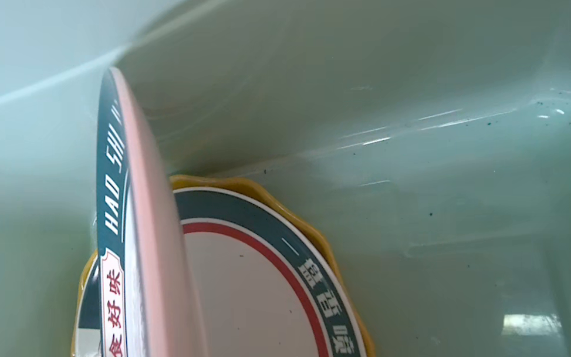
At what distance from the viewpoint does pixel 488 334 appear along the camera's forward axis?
0.209 meters

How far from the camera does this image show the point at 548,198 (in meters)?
0.209

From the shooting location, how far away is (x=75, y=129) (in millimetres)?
162

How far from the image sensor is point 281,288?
202mm

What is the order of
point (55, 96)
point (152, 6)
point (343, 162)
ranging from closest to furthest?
point (152, 6), point (55, 96), point (343, 162)

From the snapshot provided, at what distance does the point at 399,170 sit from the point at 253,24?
0.134 meters

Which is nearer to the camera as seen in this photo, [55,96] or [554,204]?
[55,96]

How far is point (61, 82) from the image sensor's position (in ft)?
0.417

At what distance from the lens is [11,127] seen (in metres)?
0.150

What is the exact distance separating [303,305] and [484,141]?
0.116m

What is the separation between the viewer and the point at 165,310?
69mm

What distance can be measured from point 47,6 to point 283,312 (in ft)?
0.530

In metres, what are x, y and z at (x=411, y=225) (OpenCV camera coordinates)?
(0.061, 0.023, 0.224)

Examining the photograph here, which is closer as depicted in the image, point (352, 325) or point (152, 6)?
point (152, 6)

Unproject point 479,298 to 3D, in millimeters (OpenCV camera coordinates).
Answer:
(87, 53, 211)

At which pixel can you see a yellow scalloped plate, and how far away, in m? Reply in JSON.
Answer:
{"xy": [209, 184], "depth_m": 0.224}

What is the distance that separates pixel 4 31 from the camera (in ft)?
0.327
